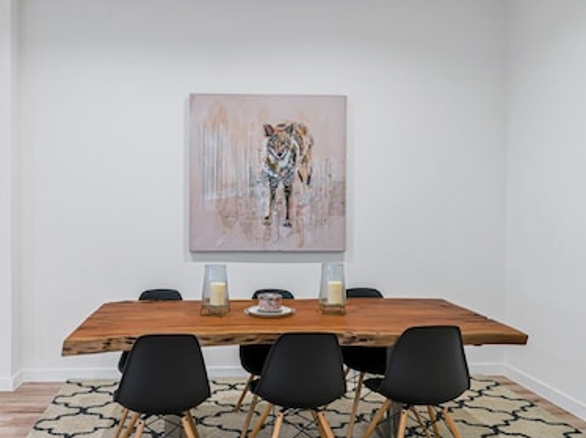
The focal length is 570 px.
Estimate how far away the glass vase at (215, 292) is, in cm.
295.9
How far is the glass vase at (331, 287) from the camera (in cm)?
302.0
